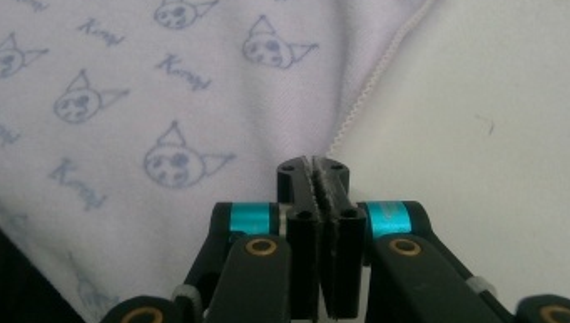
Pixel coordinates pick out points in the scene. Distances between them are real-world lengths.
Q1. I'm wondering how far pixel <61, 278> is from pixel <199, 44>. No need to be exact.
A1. 107 mm

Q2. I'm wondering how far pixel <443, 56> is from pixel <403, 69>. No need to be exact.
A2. 17 mm

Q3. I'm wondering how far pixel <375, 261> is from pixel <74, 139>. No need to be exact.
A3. 123 mm

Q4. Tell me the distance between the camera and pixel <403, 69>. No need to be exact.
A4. 142 mm

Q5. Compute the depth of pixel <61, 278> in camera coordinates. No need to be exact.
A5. 115 mm

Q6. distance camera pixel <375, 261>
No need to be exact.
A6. 71 mm

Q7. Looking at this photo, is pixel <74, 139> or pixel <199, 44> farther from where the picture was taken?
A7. Pixel <199, 44>

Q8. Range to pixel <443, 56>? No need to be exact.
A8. 144 mm

